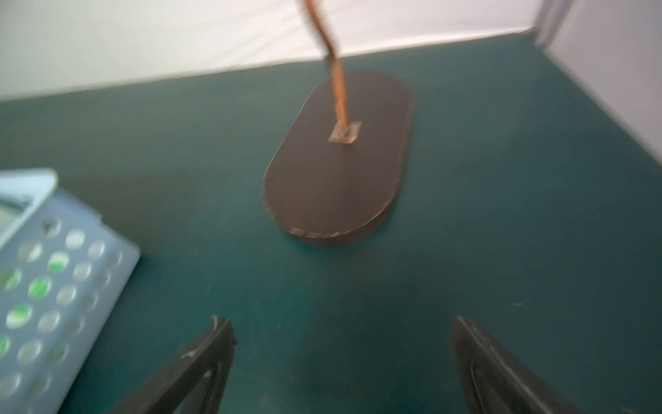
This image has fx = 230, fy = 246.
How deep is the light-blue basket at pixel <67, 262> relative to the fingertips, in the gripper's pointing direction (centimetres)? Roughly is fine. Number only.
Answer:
5
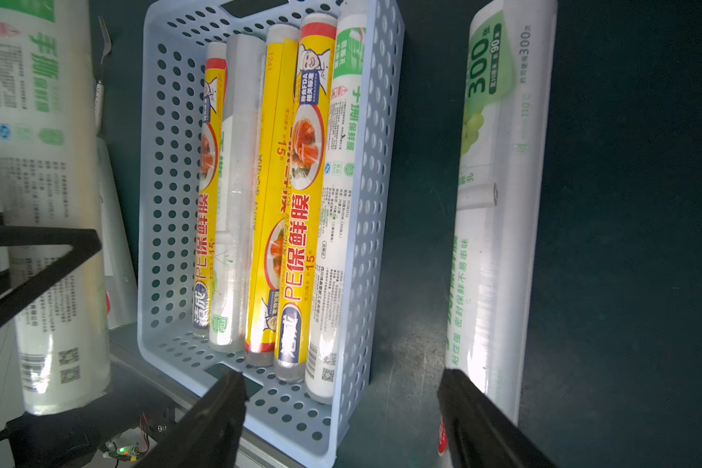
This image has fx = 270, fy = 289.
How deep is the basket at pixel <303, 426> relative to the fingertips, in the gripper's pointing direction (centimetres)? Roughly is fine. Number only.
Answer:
7
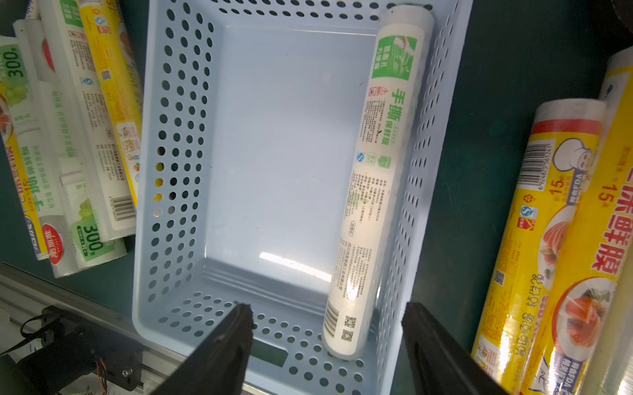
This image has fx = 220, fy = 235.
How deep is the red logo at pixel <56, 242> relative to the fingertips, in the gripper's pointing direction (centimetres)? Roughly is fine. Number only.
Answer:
17
